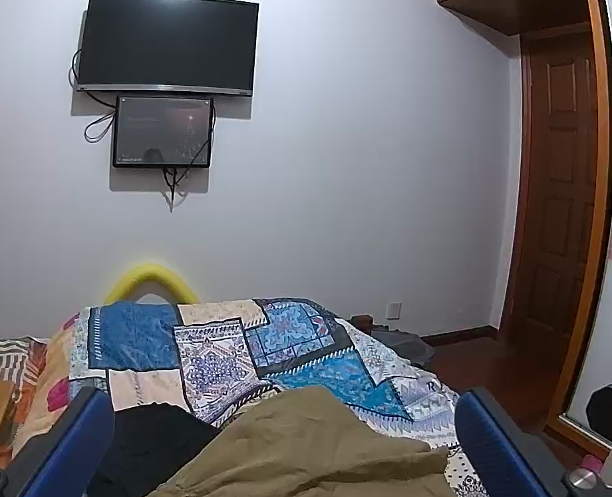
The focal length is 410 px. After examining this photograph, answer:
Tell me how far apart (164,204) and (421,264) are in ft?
4.584

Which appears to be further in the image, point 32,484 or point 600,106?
point 600,106

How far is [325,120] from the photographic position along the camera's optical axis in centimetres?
185.1

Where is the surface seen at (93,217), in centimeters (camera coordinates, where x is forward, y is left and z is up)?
(151.6, 86.8, 13.7)

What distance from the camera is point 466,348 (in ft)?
7.739

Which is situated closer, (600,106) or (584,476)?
(584,476)

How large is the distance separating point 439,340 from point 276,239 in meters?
1.249

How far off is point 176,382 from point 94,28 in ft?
4.597

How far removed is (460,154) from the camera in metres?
2.216

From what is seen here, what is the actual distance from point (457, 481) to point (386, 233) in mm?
1640

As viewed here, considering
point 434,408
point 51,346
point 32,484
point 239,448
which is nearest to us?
point 32,484

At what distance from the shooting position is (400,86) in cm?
198.1

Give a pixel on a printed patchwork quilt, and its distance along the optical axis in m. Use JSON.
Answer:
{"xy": [216, 352], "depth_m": 0.906}

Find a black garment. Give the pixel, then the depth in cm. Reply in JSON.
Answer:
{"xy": [143, 465], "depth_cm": 53.1}

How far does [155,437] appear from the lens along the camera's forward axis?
2.007 feet

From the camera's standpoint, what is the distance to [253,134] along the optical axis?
1.727 m

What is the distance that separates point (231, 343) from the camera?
0.938 m

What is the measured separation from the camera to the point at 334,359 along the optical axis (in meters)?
0.895

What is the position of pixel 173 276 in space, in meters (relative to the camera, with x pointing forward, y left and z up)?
(1.681, 0.563, -0.116)
